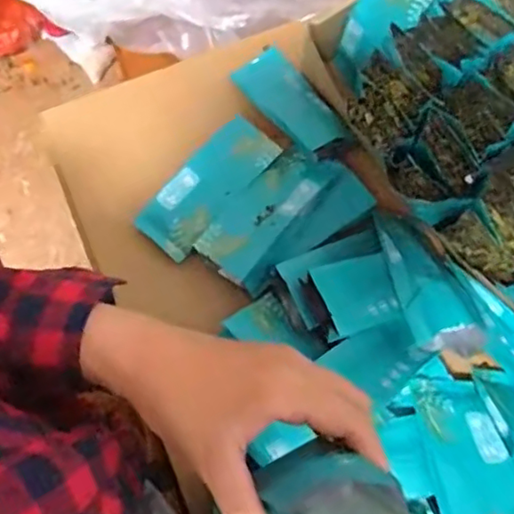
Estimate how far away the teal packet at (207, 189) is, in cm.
51.8
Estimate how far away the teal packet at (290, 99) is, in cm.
54.8
